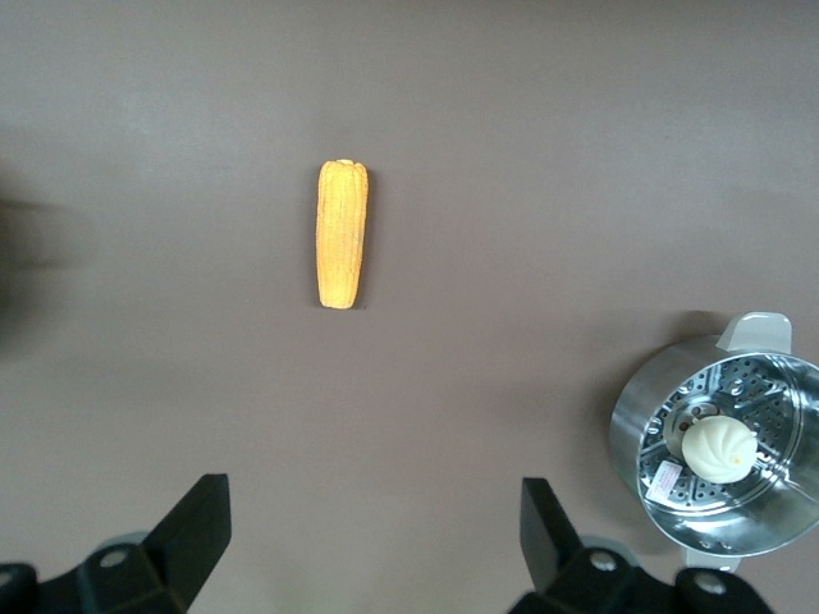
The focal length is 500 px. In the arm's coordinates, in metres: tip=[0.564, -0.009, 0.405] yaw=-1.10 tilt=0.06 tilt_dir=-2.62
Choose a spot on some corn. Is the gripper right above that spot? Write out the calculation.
Corn: pixel (342, 178)
Spot straight below the gripper: (398, 300)
Error right in the picture ≈ -0.054 m
Error up in the picture ≈ 0.133 m
Picture right, in the arm's axes = (cos(yaw), sin(yaw)) = (cos(-1.10), sin(-1.10)) = (0.454, -0.891)
Picture up, in the arm's axes = (-sin(yaw), cos(yaw)) = (0.891, 0.454)
Move = error right × picture right + error up × picture up = -0.054 × (0.454, -0.891) + 0.133 × (0.891, 0.454) = (0.094, 0.108) m
Goal = tip + move = (0.564, -0.009) + (0.094, 0.108) = (0.658, 0.099) m
Length of the move = √(0.094² + 0.108²) = 0.143 m
Lined up (within 0.02 m)? 0.143 ≥ 0.02, so no
